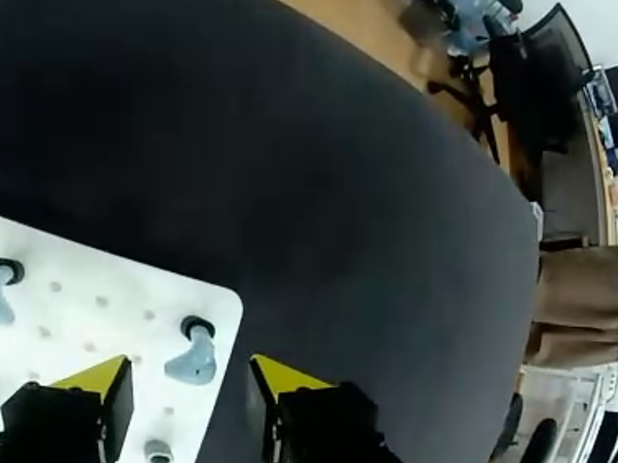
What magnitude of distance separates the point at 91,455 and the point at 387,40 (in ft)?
5.621

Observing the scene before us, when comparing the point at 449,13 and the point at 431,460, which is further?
the point at 449,13

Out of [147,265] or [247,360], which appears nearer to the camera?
[147,265]

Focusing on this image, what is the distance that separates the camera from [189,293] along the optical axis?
13.9cm

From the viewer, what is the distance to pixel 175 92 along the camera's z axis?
0.150 metres

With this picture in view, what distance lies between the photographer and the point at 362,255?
0.657 ft

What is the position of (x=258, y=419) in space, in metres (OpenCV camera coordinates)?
(-0.012, 0.056, 0.092)

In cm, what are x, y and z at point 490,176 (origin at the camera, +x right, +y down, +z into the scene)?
(18.3, -5.2, 30.7)

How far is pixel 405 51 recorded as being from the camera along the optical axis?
4.866 ft

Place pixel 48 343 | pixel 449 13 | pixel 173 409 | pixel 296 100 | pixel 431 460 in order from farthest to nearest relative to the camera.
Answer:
pixel 449 13
pixel 431 460
pixel 296 100
pixel 173 409
pixel 48 343

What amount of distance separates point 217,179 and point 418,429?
22.5cm

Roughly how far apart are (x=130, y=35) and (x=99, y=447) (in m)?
0.179

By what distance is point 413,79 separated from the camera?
1468 mm

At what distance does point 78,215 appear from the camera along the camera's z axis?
12.1 centimetres

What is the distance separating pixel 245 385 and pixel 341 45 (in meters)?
0.218

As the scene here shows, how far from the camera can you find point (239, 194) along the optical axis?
0.162 m

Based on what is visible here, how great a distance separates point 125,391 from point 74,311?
49 millimetres

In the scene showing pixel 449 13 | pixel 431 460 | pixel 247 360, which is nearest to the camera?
pixel 247 360

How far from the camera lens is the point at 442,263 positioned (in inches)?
9.62

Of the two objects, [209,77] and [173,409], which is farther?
[209,77]

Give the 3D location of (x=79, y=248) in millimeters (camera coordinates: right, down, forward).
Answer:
(-89, 7, 115)

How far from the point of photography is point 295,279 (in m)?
0.174

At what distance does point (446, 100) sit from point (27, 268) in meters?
1.801
